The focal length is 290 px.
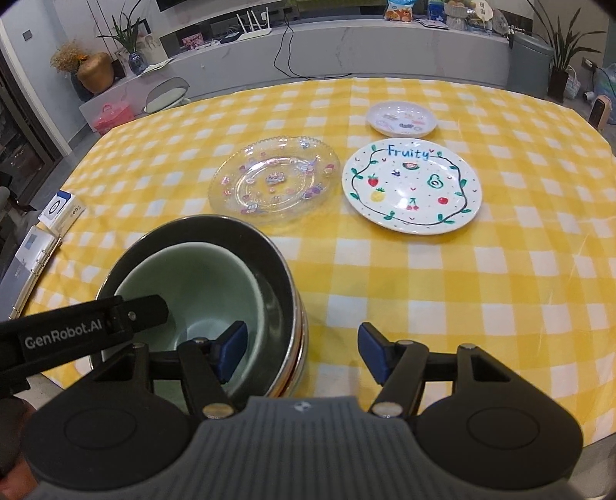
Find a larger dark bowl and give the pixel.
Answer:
[270,254]

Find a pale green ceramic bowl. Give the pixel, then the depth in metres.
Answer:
(200, 285), 0.156 metres

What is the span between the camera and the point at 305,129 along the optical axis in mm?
370

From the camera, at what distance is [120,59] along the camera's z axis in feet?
4.720

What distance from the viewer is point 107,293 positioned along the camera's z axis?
5.61 inches

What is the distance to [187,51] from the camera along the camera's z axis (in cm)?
145.8

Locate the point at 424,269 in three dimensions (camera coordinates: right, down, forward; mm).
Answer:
(100, 8, 225)

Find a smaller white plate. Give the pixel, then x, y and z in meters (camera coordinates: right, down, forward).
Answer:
(402, 119), at (0.135, -0.192, 0.346)

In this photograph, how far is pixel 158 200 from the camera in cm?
34.2

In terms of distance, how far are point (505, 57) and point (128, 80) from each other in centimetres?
240.2

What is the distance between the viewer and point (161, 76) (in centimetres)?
143.8

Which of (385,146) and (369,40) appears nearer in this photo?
(385,146)

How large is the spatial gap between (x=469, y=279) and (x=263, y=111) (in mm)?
393

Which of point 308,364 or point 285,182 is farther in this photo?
point 285,182

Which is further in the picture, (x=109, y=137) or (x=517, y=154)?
(x=109, y=137)

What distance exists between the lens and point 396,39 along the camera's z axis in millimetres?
1141

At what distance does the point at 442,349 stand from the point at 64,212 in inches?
21.32

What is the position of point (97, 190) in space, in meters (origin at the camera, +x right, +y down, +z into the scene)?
(-0.365, -0.122, 0.406)

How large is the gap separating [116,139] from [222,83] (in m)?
1.256

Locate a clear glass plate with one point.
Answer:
(275,179)

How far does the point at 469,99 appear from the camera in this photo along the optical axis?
0.374 meters
